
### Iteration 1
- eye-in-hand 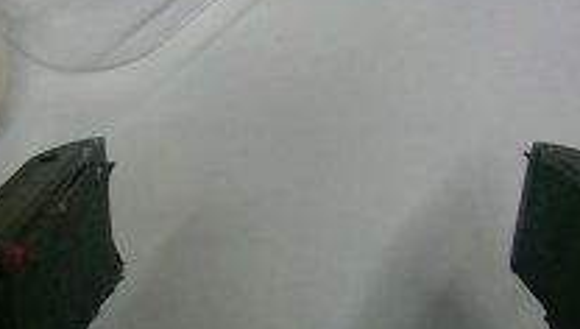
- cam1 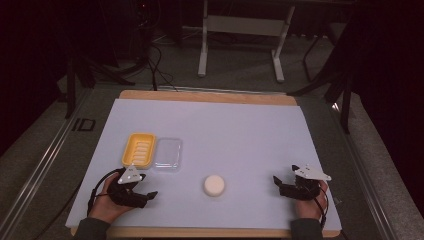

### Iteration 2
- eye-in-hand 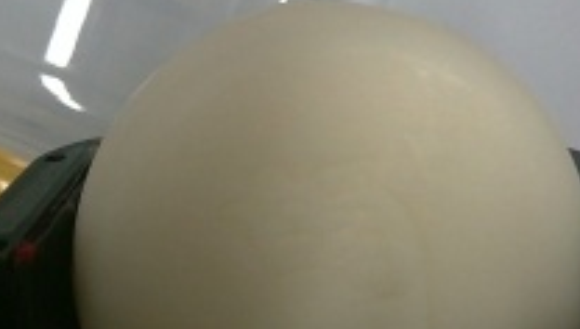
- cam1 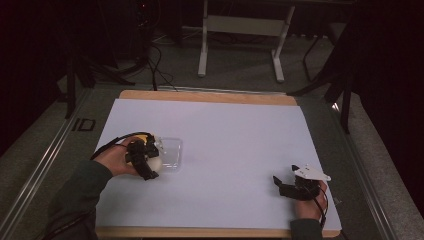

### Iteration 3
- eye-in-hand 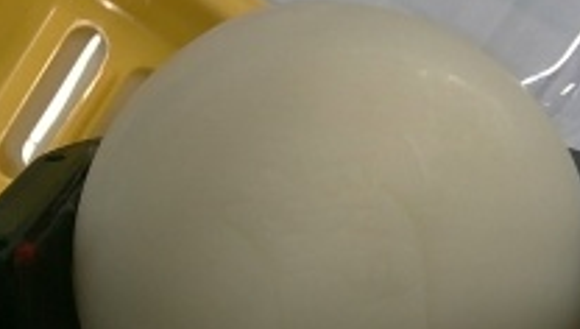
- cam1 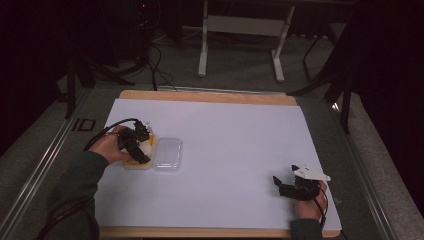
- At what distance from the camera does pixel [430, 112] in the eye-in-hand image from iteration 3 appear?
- 7.0 centimetres
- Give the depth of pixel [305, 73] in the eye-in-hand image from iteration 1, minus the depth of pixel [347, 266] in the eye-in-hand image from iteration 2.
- 6.8 centimetres
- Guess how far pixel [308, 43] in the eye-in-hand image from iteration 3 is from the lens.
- 7.1 centimetres
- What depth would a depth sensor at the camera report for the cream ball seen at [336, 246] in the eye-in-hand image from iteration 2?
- 6.8 centimetres
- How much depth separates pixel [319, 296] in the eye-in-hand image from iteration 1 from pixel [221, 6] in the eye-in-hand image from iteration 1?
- 2.7 centimetres
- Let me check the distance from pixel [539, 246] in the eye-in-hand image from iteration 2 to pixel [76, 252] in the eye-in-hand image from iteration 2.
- 5.7 centimetres
